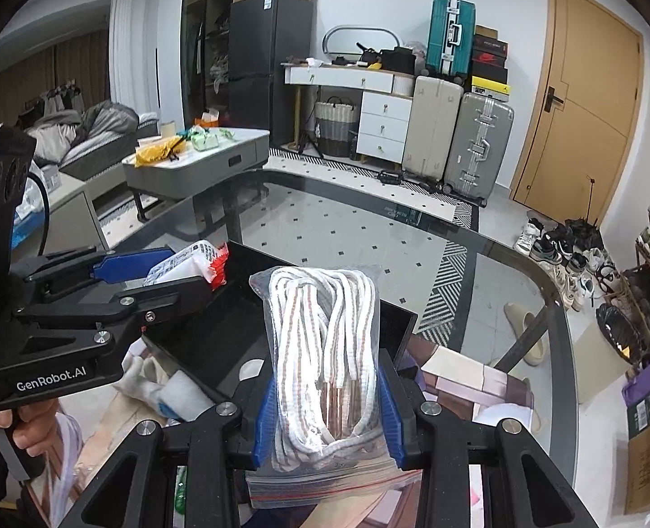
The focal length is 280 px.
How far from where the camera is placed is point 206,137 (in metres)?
1.026

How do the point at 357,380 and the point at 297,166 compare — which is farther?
the point at 297,166

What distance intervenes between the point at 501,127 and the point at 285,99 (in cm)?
164.2

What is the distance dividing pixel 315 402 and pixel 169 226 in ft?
1.452

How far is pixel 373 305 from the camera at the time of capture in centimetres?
12.3

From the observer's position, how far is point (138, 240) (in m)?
0.386

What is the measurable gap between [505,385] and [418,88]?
1.797 m

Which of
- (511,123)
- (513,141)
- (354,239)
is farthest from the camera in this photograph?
(513,141)

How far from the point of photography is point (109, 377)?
74 millimetres

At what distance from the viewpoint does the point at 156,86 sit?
90.81 inches

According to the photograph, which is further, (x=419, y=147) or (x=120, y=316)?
(x=419, y=147)

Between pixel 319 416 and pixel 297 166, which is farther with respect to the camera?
pixel 297 166

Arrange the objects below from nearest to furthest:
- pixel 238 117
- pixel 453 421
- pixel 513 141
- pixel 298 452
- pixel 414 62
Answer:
pixel 453 421
pixel 298 452
pixel 414 62
pixel 513 141
pixel 238 117

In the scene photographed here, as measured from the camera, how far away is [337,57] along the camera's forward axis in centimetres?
161.8

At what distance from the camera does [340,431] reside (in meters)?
0.092

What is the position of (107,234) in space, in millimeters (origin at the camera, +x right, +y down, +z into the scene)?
(-1199, -196, 1174)

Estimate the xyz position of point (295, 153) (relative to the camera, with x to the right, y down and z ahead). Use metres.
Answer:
(-0.240, -0.898, 2.117)

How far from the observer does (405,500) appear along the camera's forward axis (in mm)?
141

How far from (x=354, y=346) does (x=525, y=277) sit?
43.2 cm

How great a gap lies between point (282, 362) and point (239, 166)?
1.239m

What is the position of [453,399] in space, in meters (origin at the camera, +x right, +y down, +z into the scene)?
(0.118, 0.122, 0.210)

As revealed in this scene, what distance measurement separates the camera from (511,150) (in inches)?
67.14

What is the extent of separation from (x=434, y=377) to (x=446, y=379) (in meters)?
0.013
